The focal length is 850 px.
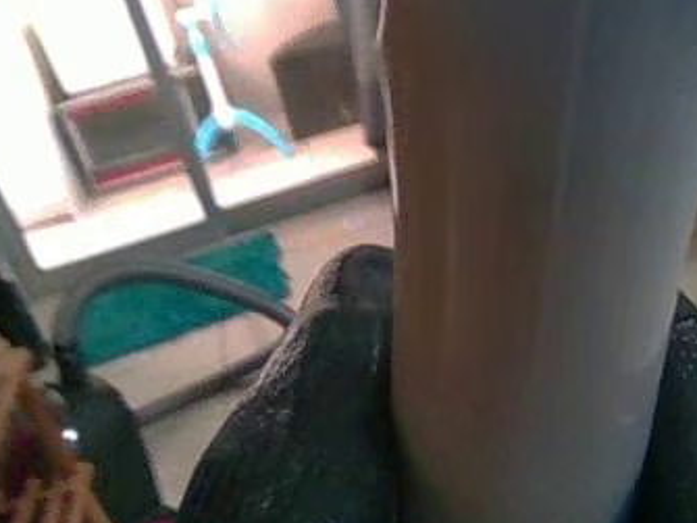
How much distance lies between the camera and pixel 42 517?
97.0cm

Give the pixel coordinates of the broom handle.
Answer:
(577, 90)

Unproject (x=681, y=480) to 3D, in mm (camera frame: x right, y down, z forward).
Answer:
(23, 15, 57)

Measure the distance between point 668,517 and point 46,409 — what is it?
96.0 centimetres

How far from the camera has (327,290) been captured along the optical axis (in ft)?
0.253

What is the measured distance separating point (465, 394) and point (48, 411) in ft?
3.141

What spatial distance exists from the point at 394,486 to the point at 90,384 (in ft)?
3.600

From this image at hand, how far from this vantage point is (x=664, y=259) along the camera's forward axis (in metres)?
0.056

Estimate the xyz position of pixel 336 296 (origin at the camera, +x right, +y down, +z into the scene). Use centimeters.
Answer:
(-0.1, 0.3, 7.4)

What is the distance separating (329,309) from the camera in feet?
0.234

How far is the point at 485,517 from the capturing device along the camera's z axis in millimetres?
63

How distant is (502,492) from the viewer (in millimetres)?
62

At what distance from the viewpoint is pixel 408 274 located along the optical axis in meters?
0.062

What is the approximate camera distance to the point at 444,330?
6.0 cm
